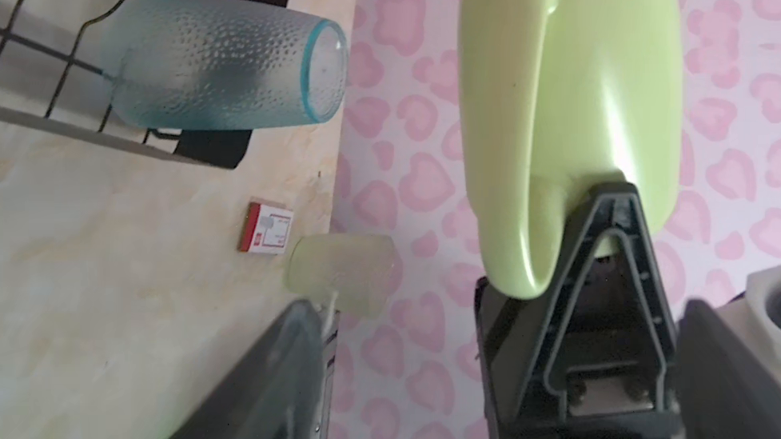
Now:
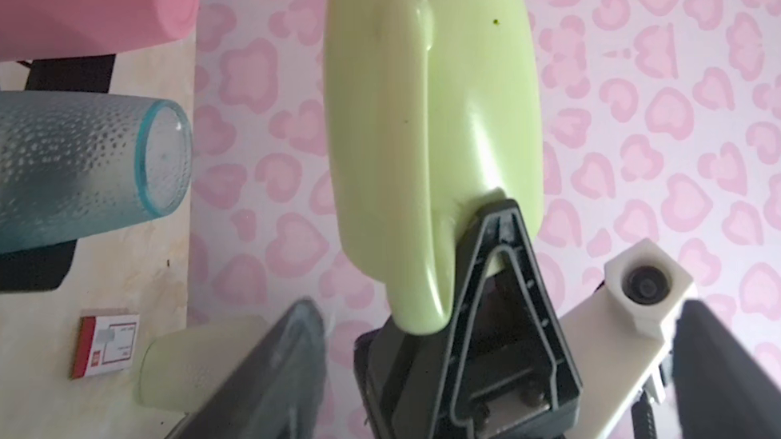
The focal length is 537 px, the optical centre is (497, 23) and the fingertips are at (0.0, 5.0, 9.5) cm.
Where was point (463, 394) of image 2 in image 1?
[559, 365]
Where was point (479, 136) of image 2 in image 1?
[610, 111]
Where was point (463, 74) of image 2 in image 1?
[591, 44]
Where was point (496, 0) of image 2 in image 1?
out of view
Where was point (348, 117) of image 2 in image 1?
[472, 71]
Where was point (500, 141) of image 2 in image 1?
[632, 120]
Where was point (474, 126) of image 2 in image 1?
[606, 100]
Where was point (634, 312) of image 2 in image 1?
[776, 337]
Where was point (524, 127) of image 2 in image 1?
[659, 109]
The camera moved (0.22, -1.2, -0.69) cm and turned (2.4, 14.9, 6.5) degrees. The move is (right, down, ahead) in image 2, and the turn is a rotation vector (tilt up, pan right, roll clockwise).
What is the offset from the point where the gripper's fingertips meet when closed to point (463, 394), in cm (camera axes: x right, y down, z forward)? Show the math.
Same point in image 1: (559, 365)
Lens distortion: small, but non-square pixels can throw off triangulation
Depth by eye ≈ 17.9 cm
Right of the camera ≈ -1.1 cm
Down from the camera ≈ 11.6 cm
Offset = (right, down, depth) - fingertips = (-1.1, 11.6, 17.9) - (0.0, 5.0, 9.5) = (-1.1, 6.6, 8.4) cm
Between the fingers? no
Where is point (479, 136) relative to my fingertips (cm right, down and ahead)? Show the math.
Same point in image 1: (610, 111)
Lens distortion: small, but non-square pixels can throw off triangulation
Depth by eye ≈ 17.0 cm
Right of the camera ≈ -0.6 cm
Down from the camera ≈ 3.3 cm
Offset = (right, down, depth) - fingertips = (-0.6, 3.3, 17.0) - (0.0, 5.0, 9.5) = (-0.6, -1.7, 7.5) cm
Between the fingers? no
